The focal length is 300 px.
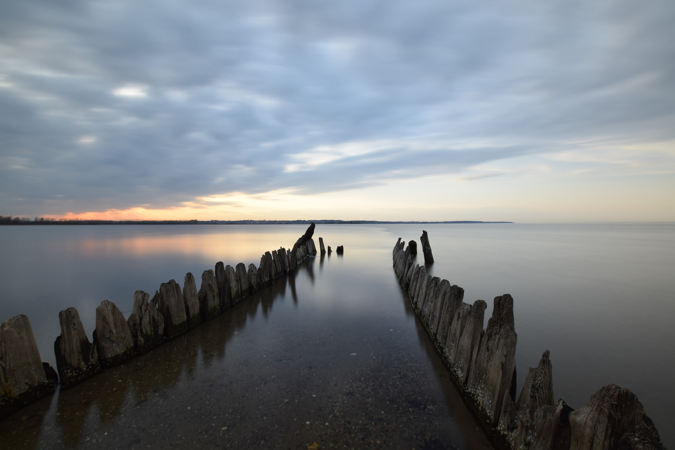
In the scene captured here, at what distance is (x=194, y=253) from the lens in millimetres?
19938

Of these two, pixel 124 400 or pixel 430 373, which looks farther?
pixel 430 373

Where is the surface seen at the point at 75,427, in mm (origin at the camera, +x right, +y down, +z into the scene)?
(-2562, 1980, 2904)

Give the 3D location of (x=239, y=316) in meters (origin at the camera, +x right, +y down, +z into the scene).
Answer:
(-2.12, 2.00, 6.45)

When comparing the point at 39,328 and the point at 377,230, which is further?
the point at 377,230

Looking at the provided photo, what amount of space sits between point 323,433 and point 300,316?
150 inches

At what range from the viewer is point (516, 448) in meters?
2.41

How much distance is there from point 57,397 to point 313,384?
290 cm

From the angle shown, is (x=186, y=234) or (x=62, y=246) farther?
(x=186, y=234)

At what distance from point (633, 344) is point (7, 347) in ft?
29.7

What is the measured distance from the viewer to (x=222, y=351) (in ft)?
15.4

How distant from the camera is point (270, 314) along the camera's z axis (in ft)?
22.0

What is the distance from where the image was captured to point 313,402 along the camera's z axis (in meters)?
3.29

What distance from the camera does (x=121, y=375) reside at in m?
3.85

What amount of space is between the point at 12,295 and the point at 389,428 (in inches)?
469

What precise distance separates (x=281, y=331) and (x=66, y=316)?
124 inches

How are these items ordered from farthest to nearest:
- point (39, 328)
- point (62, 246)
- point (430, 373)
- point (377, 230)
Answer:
point (377, 230), point (62, 246), point (39, 328), point (430, 373)

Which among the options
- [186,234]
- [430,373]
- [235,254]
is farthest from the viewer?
[186,234]

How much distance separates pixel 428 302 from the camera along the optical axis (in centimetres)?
581

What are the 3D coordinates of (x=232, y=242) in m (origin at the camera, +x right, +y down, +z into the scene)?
(-10.62, 1.73, 29.95)

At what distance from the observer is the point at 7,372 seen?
3.05 metres

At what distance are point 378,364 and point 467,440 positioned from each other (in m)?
1.62

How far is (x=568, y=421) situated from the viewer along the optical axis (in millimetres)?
2053
